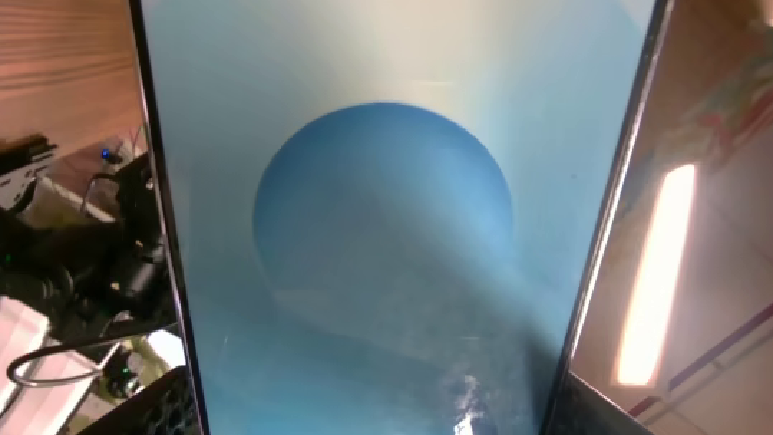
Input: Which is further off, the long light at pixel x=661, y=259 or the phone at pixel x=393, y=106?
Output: The long light
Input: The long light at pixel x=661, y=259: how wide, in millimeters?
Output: 154 mm
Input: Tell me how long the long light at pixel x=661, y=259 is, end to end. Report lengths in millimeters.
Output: 1051 mm
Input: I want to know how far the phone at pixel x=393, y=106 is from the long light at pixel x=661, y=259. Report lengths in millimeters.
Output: 2390 mm
